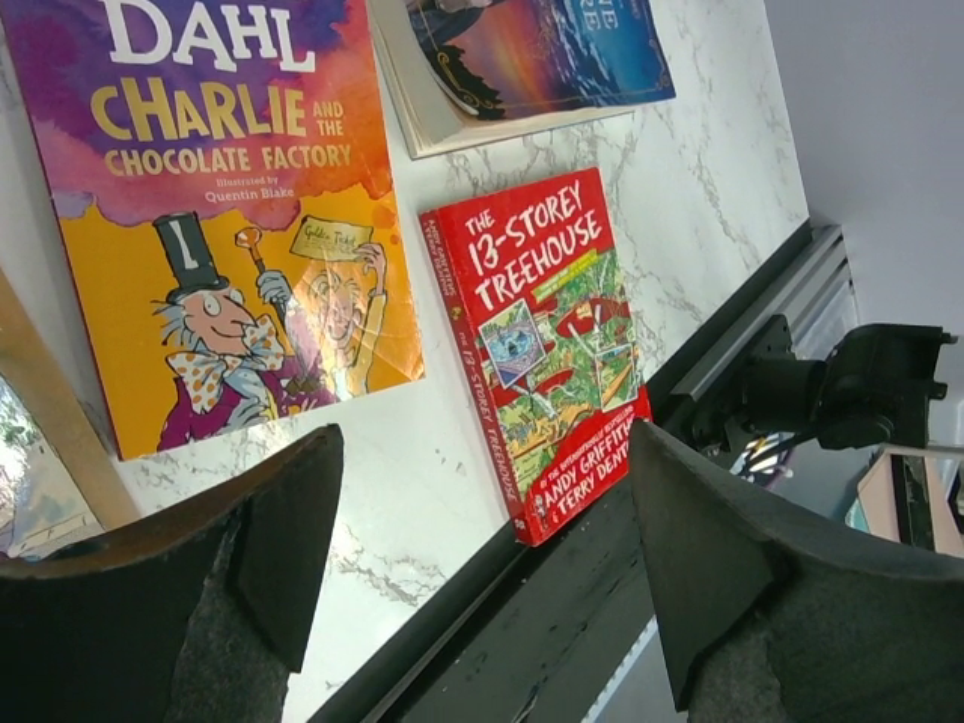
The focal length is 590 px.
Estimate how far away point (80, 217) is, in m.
0.201
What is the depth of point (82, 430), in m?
0.203
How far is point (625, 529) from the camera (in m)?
0.418
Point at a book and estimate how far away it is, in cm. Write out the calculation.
Location: (523, 256)
Edge pixels: (507, 190), (590, 501)
Apparent size = √((590 - 507)² + (501 - 190)²) = 322 px
Actual size ≈ 19.5 cm
Distance from the camera = focal length × actual size / apparent size = 590 × 19.5 / 322 = 35.7 cm
